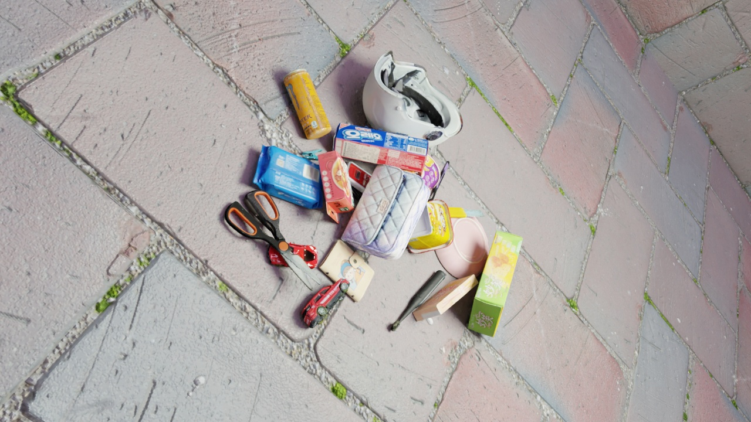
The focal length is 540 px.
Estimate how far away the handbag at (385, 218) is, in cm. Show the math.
Endpoints: (408, 171), (369, 254)
Physical size: about 19.3 cm
Size in pixels = sqrt((408 - 369)^2 + (254 - 171)^2) = 92 px
Distance = focal length * physical size / size in pixels = 540 * 19.3 / 92 = 113.3 cm
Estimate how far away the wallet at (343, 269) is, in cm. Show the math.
Endpoints: (329, 252), (367, 287)
Physical size: about 11.0 cm
Size in pixels = sqrt((367 - 329)^2 + (287 - 252)^2) = 52 px
Distance = focal length * physical size / size in pixels = 540 * 11.0 / 52 = 114.2 cm
